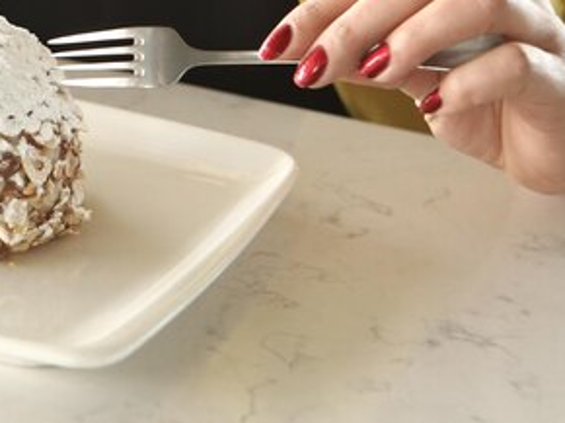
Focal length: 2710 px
length (the silver fork)	17.6 centimeters
the white square plate camera distance	96.7 centimeters
